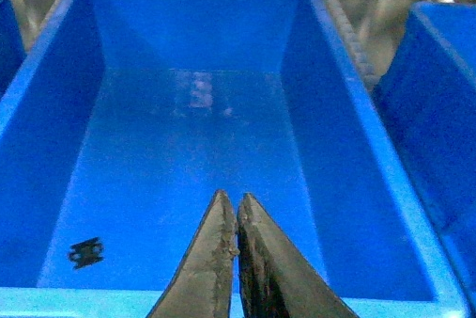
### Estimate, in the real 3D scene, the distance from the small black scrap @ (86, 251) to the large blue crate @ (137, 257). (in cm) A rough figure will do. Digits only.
6

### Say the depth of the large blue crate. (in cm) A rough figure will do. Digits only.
41

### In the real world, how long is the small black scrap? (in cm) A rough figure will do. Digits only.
4

